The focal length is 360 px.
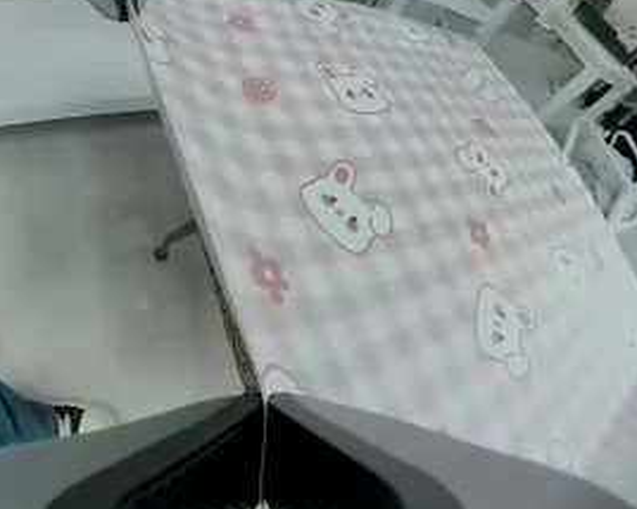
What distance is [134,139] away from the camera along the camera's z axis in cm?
99.6

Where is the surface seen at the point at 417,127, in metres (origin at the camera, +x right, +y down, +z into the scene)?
(0.118, -0.147, 0.403)

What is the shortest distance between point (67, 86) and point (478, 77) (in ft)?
3.157

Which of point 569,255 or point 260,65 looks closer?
point 260,65

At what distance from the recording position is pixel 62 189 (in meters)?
0.837

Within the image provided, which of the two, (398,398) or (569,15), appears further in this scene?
(569,15)

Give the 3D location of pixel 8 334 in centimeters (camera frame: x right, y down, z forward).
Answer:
(-70.1, 19.9, 64.9)

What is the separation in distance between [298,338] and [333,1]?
50.1cm

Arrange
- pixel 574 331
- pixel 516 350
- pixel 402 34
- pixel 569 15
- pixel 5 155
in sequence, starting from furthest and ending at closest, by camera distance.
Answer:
pixel 569 15
pixel 5 155
pixel 402 34
pixel 574 331
pixel 516 350

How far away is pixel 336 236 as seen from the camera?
0.284 m

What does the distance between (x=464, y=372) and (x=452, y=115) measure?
0.335m

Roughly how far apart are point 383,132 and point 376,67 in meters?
0.124

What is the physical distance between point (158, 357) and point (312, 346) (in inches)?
27.17

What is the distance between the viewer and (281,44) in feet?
1.212

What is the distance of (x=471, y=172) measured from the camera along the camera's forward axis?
0.410 metres

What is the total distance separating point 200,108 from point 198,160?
58 millimetres

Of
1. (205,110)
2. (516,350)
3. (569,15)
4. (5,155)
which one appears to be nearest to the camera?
(205,110)

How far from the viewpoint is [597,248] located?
477 mm

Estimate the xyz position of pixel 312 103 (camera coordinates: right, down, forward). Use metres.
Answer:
(-0.004, -0.152, 0.344)

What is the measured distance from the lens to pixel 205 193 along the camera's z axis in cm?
24.9

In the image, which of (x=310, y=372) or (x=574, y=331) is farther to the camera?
(x=574, y=331)

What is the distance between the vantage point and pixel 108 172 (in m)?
0.916

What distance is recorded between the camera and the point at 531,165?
0.491 metres
